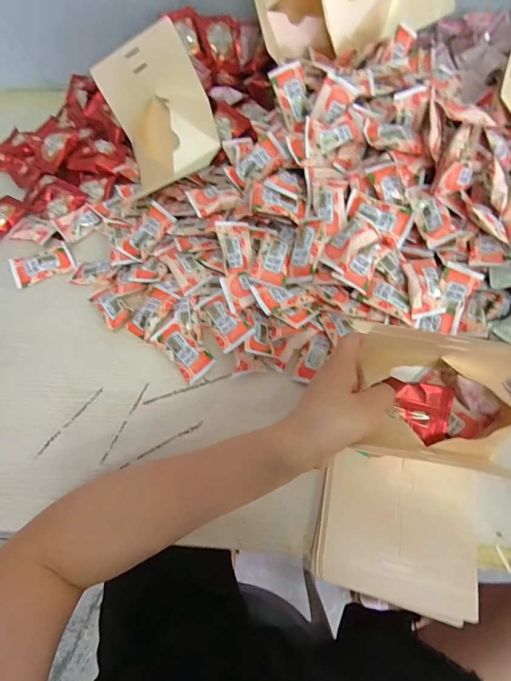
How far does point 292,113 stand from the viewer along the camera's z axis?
43.4 cm

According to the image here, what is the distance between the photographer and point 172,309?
41.8cm

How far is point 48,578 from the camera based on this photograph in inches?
9.10

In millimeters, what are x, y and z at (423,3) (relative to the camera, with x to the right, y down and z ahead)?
(207, -415, 443)

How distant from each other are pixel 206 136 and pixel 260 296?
23.6cm

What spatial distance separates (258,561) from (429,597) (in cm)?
78.0

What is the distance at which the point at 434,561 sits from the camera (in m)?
0.306

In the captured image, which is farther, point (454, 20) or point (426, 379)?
point (454, 20)

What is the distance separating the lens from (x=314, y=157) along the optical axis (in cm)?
39.9

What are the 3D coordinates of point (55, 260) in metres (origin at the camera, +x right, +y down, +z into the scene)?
(-0.258, -0.104, 0.463)

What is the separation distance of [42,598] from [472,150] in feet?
1.781

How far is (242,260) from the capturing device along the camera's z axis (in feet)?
1.301

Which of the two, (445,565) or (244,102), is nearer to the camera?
(445,565)

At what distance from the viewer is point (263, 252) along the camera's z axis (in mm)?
394

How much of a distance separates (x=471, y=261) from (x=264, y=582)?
0.902 metres

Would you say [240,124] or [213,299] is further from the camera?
[240,124]

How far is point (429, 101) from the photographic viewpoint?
1.233ft

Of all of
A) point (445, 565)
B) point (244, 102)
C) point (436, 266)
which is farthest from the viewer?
point (244, 102)

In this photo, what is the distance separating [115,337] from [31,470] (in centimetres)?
15.9

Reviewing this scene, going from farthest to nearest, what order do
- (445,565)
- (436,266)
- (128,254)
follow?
(128,254)
(436,266)
(445,565)

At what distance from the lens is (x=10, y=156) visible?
0.547 metres

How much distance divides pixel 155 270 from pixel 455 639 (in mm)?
694

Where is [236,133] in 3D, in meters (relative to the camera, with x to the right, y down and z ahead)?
(-0.025, -0.273, 0.475)
